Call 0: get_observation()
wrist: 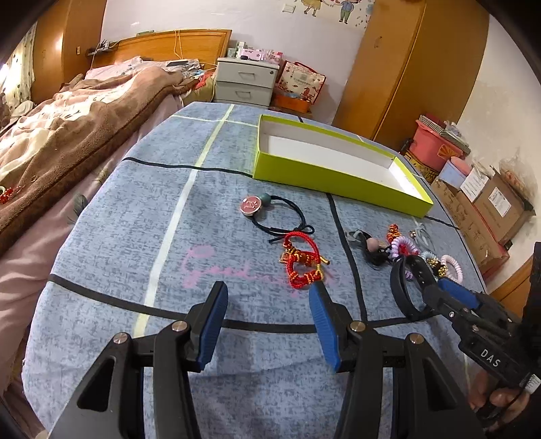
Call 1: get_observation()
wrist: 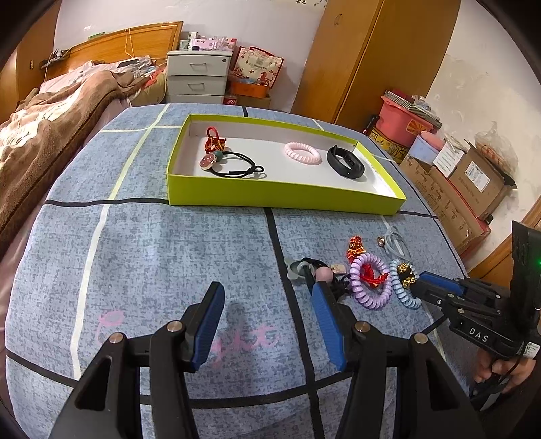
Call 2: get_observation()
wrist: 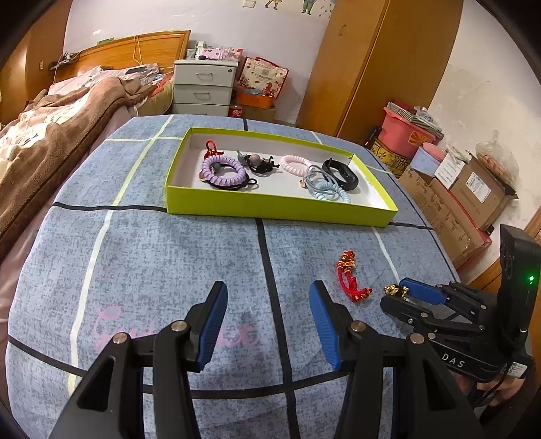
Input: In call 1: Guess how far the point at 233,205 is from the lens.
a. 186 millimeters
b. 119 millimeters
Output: a. 186 millimeters
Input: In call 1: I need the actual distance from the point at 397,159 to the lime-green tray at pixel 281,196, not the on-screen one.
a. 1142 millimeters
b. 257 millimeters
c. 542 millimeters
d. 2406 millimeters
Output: a. 1142 millimeters
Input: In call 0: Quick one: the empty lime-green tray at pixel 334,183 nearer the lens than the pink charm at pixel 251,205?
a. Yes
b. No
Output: b. No
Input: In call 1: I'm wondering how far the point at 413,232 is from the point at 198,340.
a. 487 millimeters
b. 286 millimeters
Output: b. 286 millimeters
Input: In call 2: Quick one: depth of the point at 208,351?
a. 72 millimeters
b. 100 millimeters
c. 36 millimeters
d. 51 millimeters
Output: a. 72 millimeters
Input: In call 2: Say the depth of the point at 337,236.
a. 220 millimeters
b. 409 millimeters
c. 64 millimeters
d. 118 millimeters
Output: a. 220 millimeters
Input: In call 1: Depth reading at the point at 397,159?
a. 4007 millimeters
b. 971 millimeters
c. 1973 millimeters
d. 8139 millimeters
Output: b. 971 millimeters
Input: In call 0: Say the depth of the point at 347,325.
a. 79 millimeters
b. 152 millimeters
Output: a. 79 millimeters
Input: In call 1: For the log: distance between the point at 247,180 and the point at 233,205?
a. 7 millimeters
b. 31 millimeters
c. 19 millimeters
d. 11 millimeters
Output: b. 31 millimeters
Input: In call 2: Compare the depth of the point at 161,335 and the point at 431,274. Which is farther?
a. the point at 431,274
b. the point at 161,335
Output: a. the point at 431,274
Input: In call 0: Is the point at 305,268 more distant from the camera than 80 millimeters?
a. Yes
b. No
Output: a. Yes
